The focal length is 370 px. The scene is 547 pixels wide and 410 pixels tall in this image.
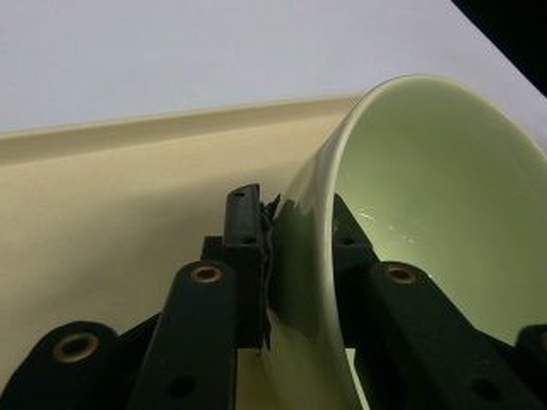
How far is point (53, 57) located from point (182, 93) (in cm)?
6.5

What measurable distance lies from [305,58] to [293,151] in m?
0.101

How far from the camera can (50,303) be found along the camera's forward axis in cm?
12.0

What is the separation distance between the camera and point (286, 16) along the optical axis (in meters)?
0.297

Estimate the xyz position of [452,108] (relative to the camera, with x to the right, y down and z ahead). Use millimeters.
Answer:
(70, -38, 151)

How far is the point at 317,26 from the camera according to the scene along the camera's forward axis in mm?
309

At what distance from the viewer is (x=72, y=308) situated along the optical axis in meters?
0.122

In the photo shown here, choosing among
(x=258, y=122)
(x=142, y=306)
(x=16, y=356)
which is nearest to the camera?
(x=16, y=356)

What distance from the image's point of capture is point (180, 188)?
0.164 metres

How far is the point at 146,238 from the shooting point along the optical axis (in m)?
0.146

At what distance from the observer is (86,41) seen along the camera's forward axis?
19.0 cm

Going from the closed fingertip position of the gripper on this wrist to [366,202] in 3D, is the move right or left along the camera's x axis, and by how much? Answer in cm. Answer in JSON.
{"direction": "right", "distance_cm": 4.3}

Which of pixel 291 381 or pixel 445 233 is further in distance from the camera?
pixel 445 233

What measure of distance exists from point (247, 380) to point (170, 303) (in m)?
0.091

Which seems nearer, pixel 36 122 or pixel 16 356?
pixel 16 356

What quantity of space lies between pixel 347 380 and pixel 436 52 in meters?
0.404

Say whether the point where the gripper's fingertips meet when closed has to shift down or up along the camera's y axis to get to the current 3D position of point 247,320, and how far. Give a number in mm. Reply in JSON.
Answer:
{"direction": "down", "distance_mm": 18}

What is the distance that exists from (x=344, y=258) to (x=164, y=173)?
0.358 ft

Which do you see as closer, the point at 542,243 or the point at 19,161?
the point at 19,161

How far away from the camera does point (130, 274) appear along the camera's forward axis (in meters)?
0.137

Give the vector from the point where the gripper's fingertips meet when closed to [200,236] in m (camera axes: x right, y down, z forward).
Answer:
(-0.033, 0.007, 0.044)

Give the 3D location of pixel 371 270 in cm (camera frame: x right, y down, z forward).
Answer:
(1.9, 1.3, 7.4)

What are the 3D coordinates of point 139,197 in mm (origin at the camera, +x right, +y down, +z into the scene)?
(-57, -3, 153)

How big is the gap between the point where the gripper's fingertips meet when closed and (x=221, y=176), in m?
0.074

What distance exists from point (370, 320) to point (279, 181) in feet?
0.419

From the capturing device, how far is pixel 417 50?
37.1 cm

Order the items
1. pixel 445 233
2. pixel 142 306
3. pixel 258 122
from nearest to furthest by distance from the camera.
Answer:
pixel 142 306 < pixel 445 233 < pixel 258 122
